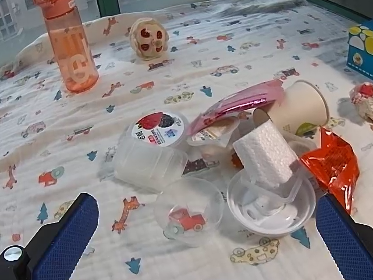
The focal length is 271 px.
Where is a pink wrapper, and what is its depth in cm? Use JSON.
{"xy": [241, 102], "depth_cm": 32.5}
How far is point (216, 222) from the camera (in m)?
0.275
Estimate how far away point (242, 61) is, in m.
0.531
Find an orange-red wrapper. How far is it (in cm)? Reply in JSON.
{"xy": [330, 163], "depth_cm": 26.6}
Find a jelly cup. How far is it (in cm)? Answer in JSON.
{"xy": [157, 128], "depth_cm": 37.2}
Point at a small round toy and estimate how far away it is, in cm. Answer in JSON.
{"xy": [150, 38], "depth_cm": 52.5}
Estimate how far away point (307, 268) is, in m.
0.219
